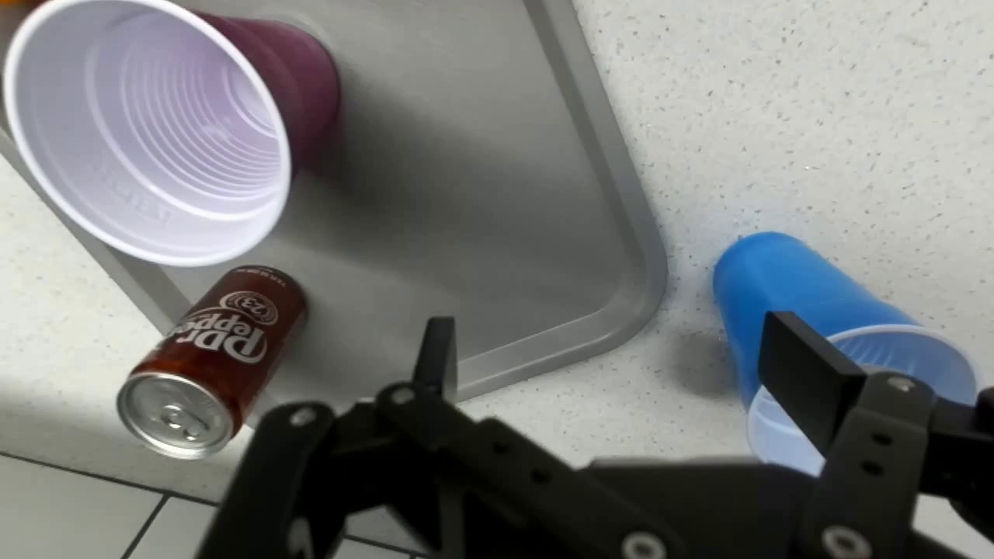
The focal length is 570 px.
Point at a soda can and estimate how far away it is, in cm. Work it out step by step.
Pixel: (214, 349)
Edges: (144, 443), (298, 284)
Size in the image = √((298 − 144)² + (443 − 284)²) = 221 px
True size ≈ 11.5 cm
Depth = focal length × true size ÷ size in the image = 570 × 11.5 ÷ 221 = 29.7 cm
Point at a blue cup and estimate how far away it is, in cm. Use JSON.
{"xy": [783, 280], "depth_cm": 26.9}
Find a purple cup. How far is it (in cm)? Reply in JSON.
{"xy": [171, 132], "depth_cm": 23.9}
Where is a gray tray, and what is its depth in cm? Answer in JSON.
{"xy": [465, 194], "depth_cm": 32.0}
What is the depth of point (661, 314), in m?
0.355
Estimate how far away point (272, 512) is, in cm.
8.2
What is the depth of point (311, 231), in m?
0.335
